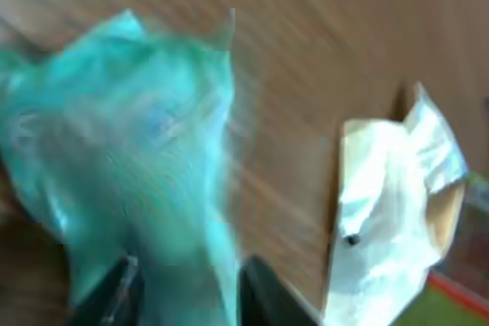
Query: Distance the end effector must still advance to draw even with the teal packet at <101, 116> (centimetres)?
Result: 3.7
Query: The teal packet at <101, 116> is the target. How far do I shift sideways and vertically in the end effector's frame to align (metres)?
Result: 0.024 to the left; 0.022 up
